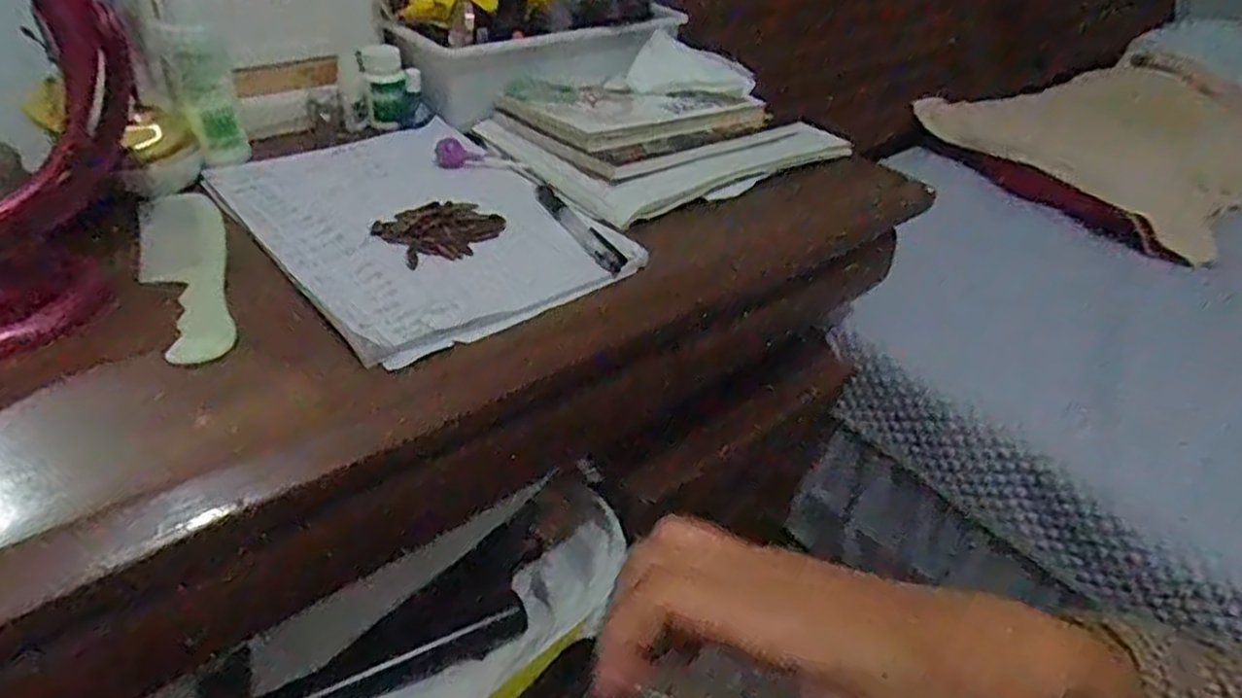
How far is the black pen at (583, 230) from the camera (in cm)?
55.4
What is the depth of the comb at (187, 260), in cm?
48.3
